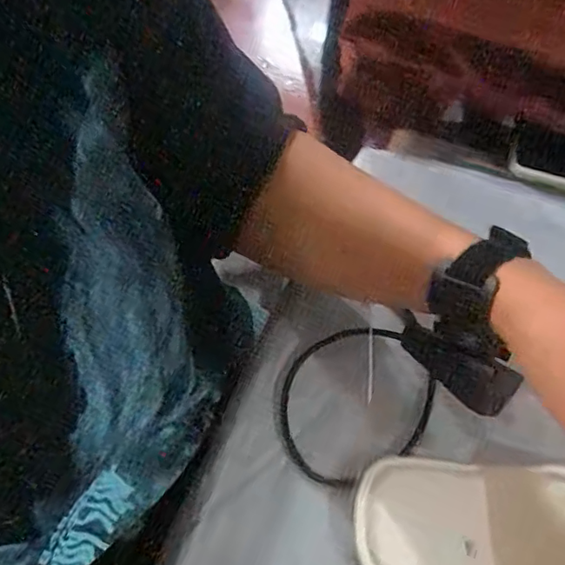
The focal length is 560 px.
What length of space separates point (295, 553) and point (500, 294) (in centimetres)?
20.5

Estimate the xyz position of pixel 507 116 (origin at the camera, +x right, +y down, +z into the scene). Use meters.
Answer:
(0.182, -0.134, 0.451)

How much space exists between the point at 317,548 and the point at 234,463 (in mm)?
76

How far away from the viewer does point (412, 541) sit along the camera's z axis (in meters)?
0.338

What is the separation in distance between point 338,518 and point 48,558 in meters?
0.173

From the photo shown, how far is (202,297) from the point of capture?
1.212 feet

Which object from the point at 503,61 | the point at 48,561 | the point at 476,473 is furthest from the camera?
the point at 503,61

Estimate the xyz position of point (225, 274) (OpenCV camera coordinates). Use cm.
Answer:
(-3.7, -0.5, 36.6)

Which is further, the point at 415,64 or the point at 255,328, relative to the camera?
the point at 415,64

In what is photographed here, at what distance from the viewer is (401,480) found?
35.2 centimetres

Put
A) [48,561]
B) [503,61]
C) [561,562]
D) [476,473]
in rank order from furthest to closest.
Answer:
[503,61] > [476,473] > [561,562] > [48,561]

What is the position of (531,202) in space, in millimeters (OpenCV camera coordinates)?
(201, -64, 452)

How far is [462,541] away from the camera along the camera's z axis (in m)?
0.341

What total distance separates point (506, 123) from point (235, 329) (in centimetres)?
28.2

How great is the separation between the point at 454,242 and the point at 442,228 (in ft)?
0.039

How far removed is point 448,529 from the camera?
343 millimetres

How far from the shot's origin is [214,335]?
0.375 meters

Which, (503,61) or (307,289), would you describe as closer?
(307,289)

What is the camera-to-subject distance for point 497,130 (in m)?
0.468

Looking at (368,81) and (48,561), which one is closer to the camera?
(48,561)

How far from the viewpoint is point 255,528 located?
0.363 m

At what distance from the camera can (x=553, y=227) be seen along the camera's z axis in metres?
0.449

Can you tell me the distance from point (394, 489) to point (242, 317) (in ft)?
0.479
